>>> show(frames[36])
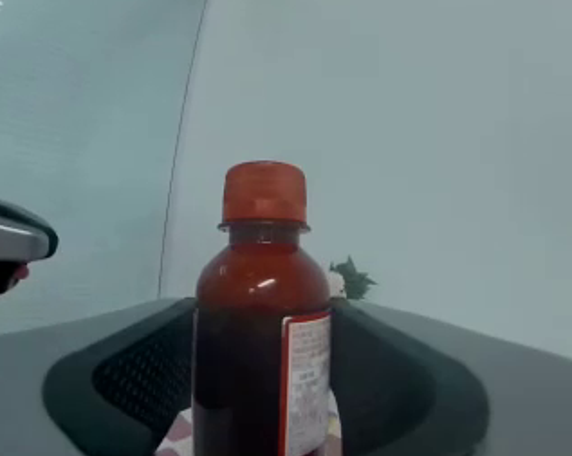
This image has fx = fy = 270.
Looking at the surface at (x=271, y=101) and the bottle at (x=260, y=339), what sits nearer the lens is the bottle at (x=260, y=339).
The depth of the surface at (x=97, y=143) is 67.8cm.
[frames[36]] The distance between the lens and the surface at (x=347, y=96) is 81.2cm.
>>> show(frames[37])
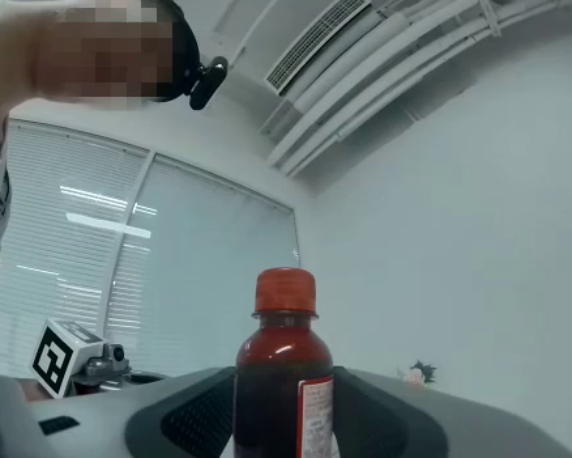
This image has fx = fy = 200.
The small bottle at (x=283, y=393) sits 6.4cm from the camera.
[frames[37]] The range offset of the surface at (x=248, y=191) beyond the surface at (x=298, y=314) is 128.7cm.
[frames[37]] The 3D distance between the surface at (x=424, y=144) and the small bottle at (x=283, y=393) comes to 159.9cm.
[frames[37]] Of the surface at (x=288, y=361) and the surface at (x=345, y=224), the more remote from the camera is the surface at (x=345, y=224).
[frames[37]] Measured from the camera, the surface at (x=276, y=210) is 147.6cm away.
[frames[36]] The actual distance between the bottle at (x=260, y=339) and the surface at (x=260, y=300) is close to 1.2cm.
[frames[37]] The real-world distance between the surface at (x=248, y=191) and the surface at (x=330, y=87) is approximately 91.6cm.
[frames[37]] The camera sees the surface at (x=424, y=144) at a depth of 118.2cm.
